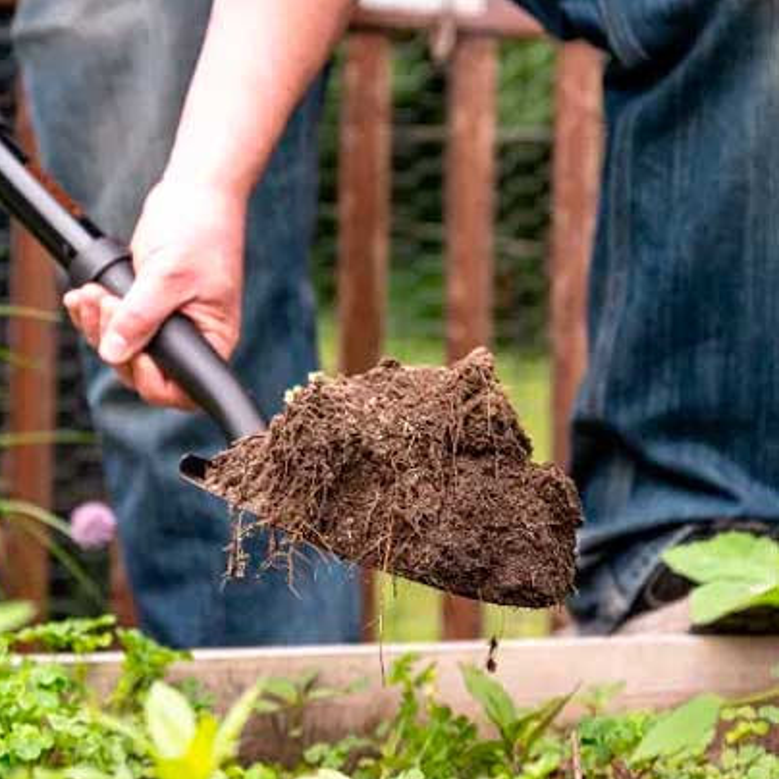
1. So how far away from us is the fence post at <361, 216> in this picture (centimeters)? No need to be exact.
The estimated depth of the fence post at <361, 216> from the camera is 259 centimeters.
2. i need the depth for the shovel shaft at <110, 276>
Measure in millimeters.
Looking through the camera, the shovel shaft at <110, 276> is about 1602 millimeters away.
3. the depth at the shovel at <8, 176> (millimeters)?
The distance between the lens and the shovel at <8, 176> is 1690 millimeters.
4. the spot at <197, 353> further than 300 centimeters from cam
No.
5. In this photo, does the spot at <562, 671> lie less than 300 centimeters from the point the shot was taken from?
Yes.
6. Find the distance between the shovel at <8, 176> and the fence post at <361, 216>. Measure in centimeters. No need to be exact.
A string stretched from the shovel at <8, 176> to the fence post at <361, 216> would measure 94 centimeters.
